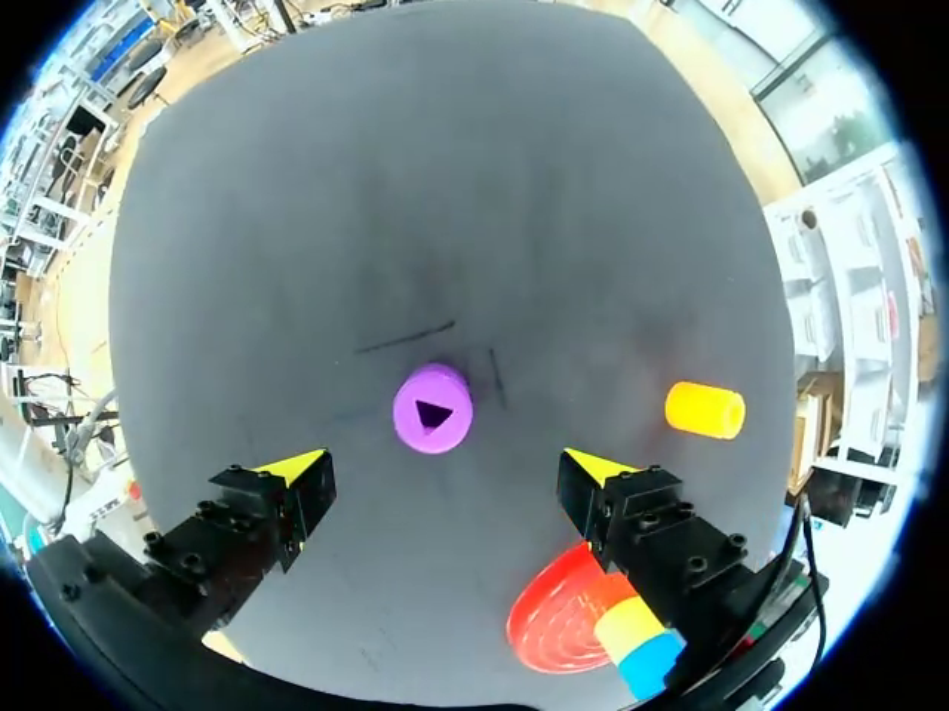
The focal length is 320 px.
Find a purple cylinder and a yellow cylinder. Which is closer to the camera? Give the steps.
Purple cylinder: at (433, 411), depth ≈ 11.6 cm
Yellow cylinder: at (706, 411), depth ≈ 13.7 cm
Compare the depths: 11.6 < 13.7
Closer: purple cylinder
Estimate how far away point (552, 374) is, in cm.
16.9
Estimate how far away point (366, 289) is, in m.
0.167
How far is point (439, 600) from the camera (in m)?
0.163
